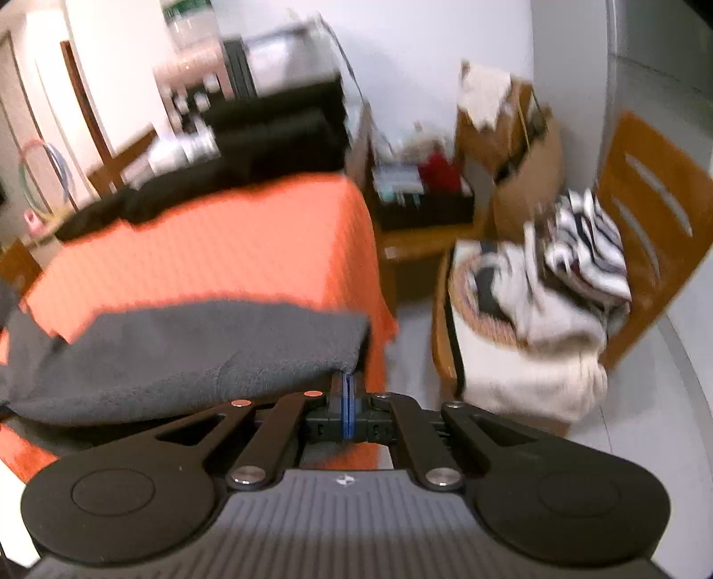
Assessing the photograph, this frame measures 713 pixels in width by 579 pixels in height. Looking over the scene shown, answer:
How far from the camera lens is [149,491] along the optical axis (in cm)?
4.5

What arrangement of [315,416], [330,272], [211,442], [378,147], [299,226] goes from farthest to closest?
[378,147] → [299,226] → [330,272] → [315,416] → [211,442]

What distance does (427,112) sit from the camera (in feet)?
3.645

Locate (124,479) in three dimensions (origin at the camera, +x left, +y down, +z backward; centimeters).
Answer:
(4.2, 3.4, -4.6)

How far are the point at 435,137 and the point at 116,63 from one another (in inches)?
55.99

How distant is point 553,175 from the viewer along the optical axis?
785 millimetres

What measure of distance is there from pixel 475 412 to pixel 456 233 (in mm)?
986

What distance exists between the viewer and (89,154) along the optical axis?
225.1 cm

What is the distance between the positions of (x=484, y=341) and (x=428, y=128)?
2.851 ft

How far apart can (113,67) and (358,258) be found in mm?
1514

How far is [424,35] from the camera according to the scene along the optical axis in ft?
2.934

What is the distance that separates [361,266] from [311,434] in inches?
16.53

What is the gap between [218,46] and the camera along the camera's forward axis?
779 mm

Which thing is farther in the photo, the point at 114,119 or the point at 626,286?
the point at 114,119

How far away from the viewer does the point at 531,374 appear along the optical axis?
610 millimetres

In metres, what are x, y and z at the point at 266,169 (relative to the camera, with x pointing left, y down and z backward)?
(0.142, -0.235, -0.557)

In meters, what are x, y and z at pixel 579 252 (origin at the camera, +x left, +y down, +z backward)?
(-0.426, -0.085, -0.493)

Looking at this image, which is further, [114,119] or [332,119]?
[114,119]

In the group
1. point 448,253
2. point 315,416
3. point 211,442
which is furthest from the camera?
point 448,253

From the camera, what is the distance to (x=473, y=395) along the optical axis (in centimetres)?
65.6

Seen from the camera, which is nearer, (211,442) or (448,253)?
(211,442)

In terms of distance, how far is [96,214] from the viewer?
24.98 inches

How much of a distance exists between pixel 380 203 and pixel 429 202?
0.148m
